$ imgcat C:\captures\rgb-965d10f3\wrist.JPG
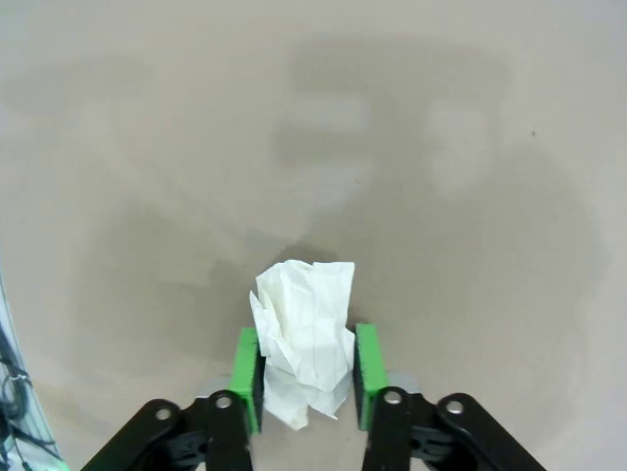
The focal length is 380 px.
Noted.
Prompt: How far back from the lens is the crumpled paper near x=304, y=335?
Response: Roughly 12.3 centimetres.

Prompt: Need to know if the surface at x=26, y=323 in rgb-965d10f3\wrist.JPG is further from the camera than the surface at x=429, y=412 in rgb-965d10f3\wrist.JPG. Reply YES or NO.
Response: YES.

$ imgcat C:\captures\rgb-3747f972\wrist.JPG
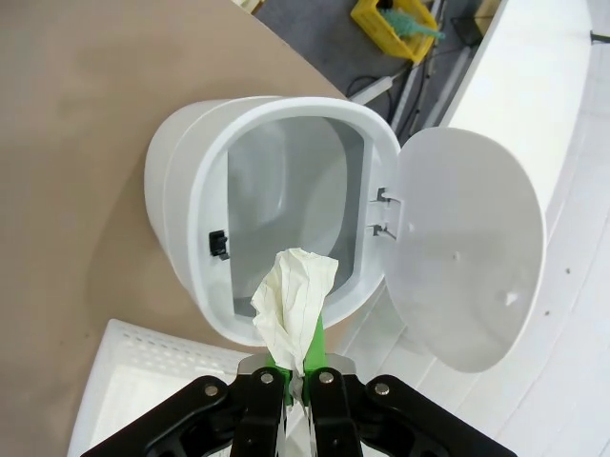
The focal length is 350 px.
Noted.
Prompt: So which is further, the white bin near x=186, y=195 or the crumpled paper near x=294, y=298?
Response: The white bin.

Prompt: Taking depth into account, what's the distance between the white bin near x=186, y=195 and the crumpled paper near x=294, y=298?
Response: Roughly 6.3 centimetres.

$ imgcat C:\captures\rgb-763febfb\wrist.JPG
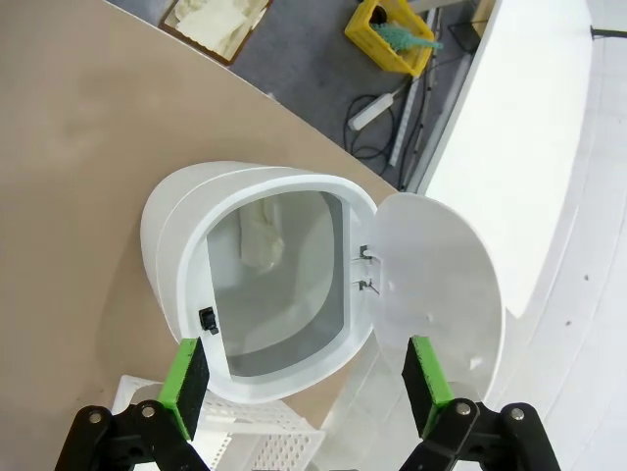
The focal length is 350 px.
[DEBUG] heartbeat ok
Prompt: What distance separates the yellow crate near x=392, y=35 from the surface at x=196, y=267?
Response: Roughly 147.1 centimetres.

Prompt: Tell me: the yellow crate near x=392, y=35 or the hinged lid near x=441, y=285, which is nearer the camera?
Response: The hinged lid.

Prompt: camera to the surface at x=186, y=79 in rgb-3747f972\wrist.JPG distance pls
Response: Roughly 23.5 centimetres.

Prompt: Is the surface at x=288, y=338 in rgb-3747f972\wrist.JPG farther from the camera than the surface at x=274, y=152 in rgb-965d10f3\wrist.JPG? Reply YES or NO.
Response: NO.

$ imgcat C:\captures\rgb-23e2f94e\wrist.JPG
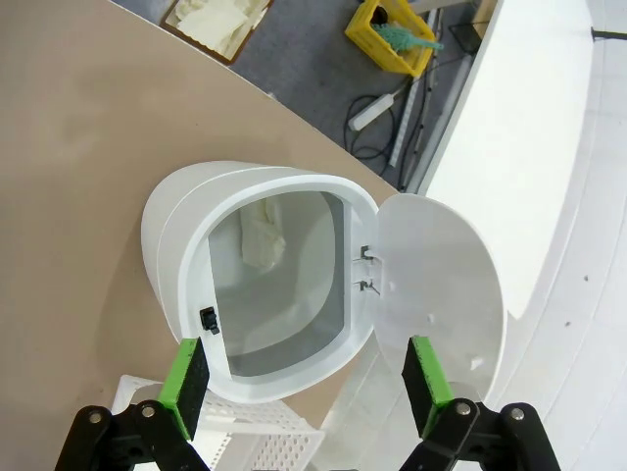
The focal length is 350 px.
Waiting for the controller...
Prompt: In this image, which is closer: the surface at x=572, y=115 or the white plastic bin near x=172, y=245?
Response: The white plastic bin near x=172, y=245.

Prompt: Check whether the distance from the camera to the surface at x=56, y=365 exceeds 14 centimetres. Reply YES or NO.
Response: YES.

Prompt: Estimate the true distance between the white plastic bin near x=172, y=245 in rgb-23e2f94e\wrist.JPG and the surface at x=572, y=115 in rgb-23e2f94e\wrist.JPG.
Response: Roughly 105.2 centimetres.

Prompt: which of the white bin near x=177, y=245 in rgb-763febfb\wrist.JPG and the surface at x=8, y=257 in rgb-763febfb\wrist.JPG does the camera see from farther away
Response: The surface at x=8, y=257 in rgb-763febfb\wrist.JPG.

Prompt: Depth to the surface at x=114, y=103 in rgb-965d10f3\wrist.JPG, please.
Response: Roughly 14.5 centimetres.

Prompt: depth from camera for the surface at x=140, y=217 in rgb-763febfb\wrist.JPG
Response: Roughly 25.9 centimetres.

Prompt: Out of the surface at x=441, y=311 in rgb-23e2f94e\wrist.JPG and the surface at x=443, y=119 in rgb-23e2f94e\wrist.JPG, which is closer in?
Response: The surface at x=441, y=311 in rgb-23e2f94e\wrist.JPG.

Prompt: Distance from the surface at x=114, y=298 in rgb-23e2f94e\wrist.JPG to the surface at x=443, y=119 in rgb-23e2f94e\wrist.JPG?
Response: Roughly 185.9 centimetres.

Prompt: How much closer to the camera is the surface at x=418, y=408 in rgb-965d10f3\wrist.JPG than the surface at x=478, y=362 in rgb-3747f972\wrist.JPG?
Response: 3.8 centimetres.

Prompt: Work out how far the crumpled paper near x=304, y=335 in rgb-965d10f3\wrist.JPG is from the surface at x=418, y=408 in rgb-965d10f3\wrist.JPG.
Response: Roughly 4.4 centimetres.

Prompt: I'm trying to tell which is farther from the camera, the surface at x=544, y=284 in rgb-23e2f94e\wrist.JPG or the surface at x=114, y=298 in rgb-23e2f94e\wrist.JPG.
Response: The surface at x=544, y=284 in rgb-23e2f94e\wrist.JPG.

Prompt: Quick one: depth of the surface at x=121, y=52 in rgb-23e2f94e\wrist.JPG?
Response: Roughly 21.3 centimetres.

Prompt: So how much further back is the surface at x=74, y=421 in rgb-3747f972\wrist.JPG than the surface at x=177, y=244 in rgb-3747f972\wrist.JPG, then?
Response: Roughly 10.5 centimetres.

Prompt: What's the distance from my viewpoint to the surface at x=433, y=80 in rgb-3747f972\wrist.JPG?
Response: Roughly 162.7 centimetres.

